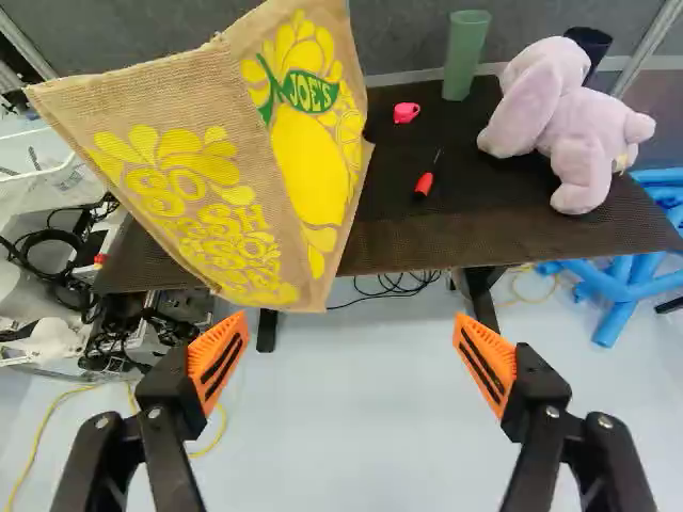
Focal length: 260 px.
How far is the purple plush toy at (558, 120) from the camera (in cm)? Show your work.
Physical size ~ 26.8 cm
Edges: (501, 74), (620, 170)
Apparent size = sqrt((620 - 501)**2 + (170 - 74)**2) = 153 px
Distance from the camera = focal length * physical size / apparent size = 260 * 26.8 / 153 = 45.5 cm
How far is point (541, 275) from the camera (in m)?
1.075
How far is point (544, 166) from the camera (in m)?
0.526
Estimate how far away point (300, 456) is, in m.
0.846
